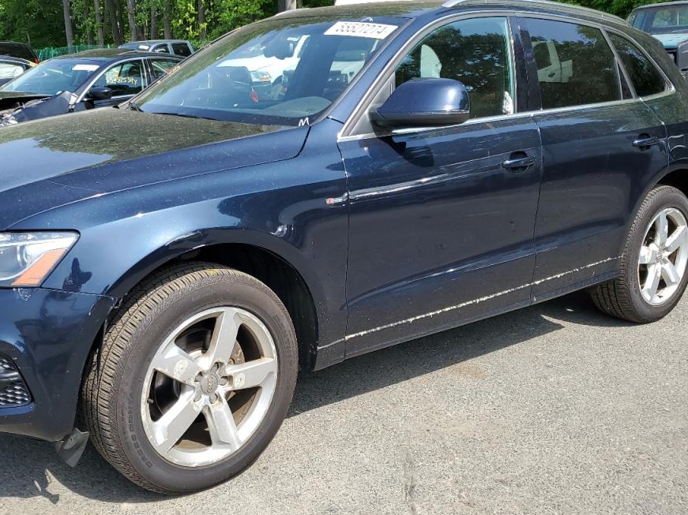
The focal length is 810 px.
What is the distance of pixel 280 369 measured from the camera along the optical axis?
121 inches

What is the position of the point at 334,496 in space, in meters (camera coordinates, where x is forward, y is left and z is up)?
(2.98, 0.04, -0.88)

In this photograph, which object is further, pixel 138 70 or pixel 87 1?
pixel 87 1

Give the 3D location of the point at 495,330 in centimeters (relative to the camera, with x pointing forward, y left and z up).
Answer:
(481, -88, -43)

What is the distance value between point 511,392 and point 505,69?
5.05ft

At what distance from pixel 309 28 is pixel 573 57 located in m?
1.40

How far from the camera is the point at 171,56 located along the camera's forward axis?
34.7 ft

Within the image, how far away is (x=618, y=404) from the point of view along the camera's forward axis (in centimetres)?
386

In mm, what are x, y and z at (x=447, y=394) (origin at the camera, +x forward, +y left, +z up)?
(3893, -488, -652)

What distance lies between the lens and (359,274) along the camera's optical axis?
10.8 feet

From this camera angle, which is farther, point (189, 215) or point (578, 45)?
point (578, 45)

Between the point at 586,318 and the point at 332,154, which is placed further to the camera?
the point at 586,318

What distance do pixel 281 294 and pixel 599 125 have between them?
6.72 ft

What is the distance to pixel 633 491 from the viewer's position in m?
3.11

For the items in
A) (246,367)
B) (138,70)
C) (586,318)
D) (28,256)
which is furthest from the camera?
(138,70)

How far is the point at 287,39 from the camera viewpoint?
3.95 m

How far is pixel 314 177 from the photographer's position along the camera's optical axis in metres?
3.10

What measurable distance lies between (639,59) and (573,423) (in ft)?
7.50

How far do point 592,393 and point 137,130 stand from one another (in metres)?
2.45

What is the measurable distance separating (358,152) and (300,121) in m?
0.27

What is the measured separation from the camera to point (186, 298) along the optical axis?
2.73m

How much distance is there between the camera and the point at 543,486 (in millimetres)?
3118

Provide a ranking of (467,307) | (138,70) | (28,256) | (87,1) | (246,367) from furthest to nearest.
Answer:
(87,1) > (138,70) > (467,307) > (246,367) > (28,256)
